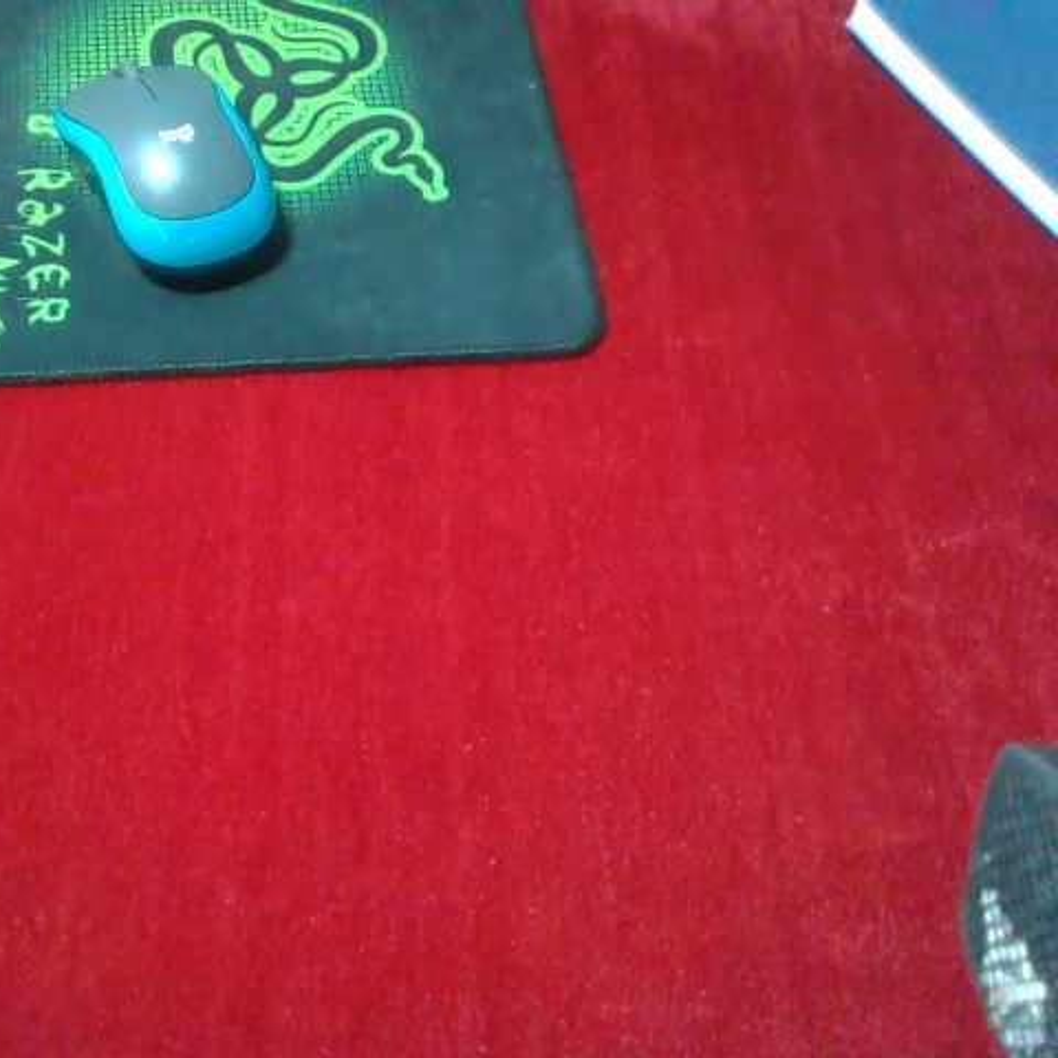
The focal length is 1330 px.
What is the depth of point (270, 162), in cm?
48.1
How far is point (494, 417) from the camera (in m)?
0.428
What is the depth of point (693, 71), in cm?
52.0
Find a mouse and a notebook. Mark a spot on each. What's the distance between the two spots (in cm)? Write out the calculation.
Mouse: pixel (170, 166), depth ~ 43.0 cm
Notebook: pixel (981, 76), depth ~ 49.3 cm
Offset in the image plane ~ 29.2 cm
Depth offset = 49.3 - 43.0 = 6.3 cm
Straight-line distance = sqrt(offset in the image plane**2 + depth offset**2) = sqrt(29.2**2 + 6.3**2) = 29.9 cm
